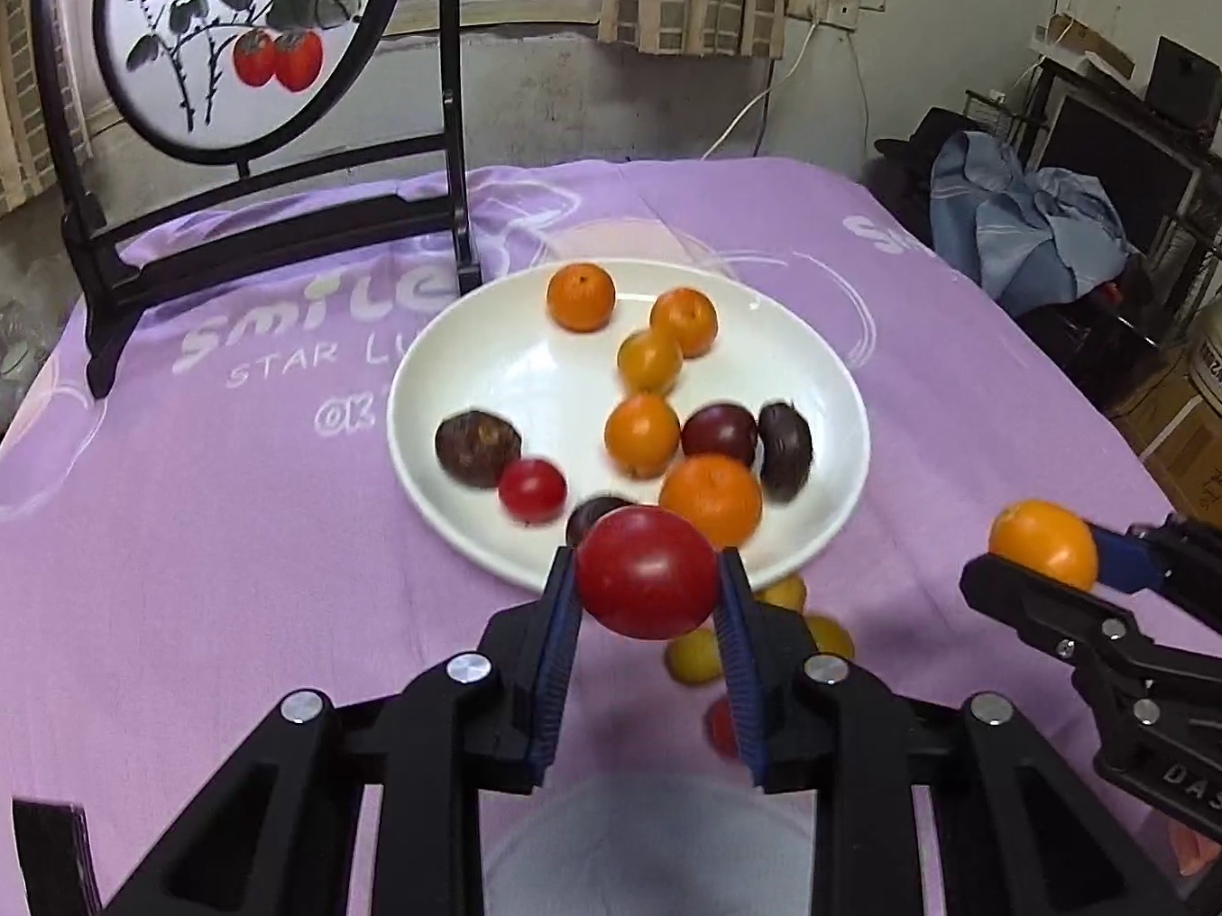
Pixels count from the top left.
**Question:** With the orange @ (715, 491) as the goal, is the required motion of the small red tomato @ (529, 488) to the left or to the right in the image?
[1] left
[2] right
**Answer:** 2

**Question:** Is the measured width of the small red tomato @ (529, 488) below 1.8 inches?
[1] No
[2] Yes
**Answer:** 2

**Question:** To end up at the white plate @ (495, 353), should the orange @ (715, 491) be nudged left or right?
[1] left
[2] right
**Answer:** 1

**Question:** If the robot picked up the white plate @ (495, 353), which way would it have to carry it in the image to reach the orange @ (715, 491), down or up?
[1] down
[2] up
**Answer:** 1

